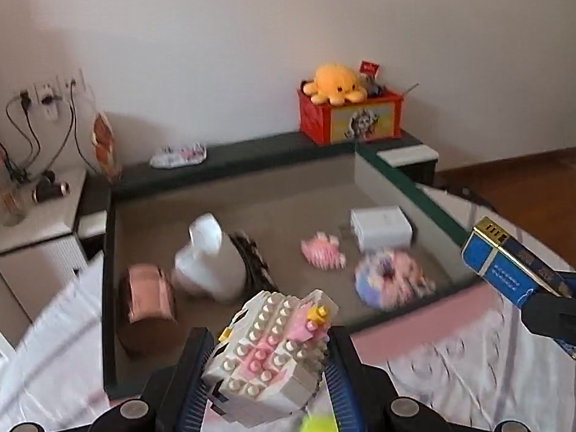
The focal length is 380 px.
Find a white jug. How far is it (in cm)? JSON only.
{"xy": [211, 267], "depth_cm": 27.6}
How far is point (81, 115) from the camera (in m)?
1.110
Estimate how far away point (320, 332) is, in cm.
10.1
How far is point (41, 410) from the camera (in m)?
0.226
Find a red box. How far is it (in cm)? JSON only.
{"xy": [376, 119], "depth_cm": 121.6}
